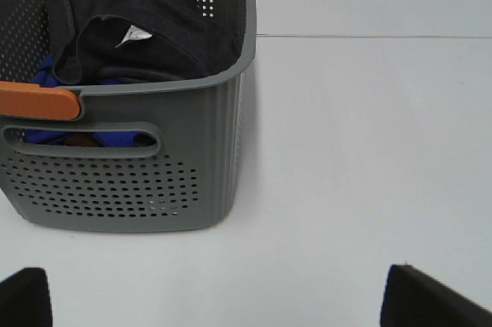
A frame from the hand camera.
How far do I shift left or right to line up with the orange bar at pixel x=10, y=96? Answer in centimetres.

To be in line with the orange bar at pixel x=10, y=96, the fingertips should slide 13.8 centimetres left.

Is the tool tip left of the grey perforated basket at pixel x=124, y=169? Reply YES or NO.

NO

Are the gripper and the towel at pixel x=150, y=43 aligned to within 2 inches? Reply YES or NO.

NO

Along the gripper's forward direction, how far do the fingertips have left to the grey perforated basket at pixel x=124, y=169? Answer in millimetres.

In the pointing direction, the distance still to close between the jaws and the grey perforated basket at pixel x=124, y=169 is 234 millimetres.

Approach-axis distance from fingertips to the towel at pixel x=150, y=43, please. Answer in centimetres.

Looking down the gripper's axis, the fingertips are behind the towel at pixel x=150, y=43 by 38.3 centimetres.

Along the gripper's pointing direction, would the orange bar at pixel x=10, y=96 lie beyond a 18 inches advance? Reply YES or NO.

NO

